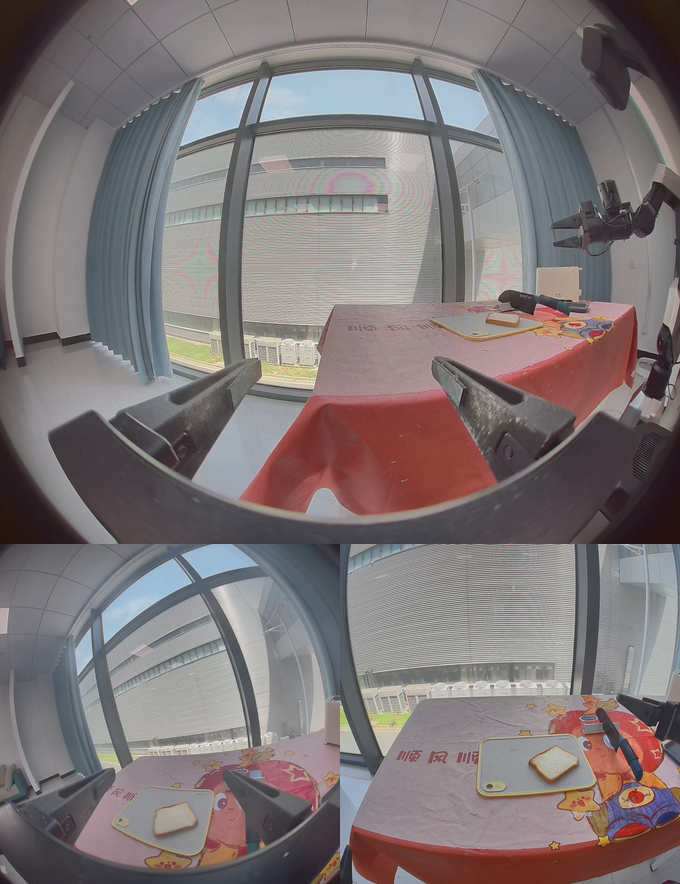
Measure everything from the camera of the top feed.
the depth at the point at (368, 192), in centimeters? 118.5 centimeters
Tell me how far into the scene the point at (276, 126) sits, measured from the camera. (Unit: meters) 1.158 meters
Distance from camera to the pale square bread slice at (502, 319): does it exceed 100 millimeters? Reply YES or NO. YES
